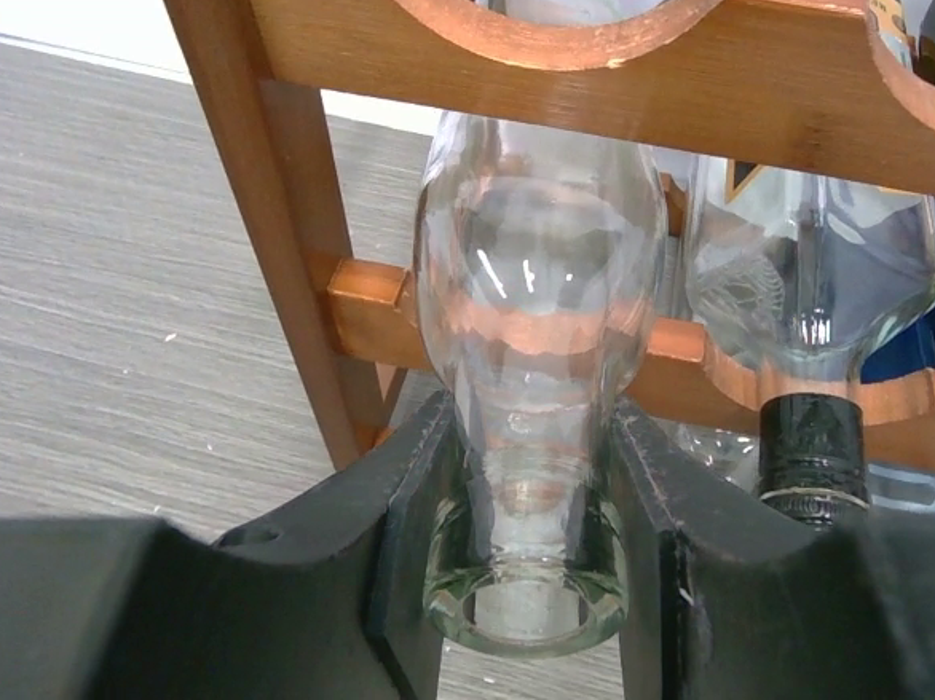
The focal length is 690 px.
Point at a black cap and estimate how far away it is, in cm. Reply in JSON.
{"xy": [811, 472], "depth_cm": 18.8}
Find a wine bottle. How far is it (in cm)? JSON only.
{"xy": [811, 246], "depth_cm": 20.8}
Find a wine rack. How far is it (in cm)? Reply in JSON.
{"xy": [308, 13], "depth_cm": 13.8}
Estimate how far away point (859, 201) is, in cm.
20.9
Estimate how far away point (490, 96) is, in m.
0.146
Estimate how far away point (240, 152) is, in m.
0.164
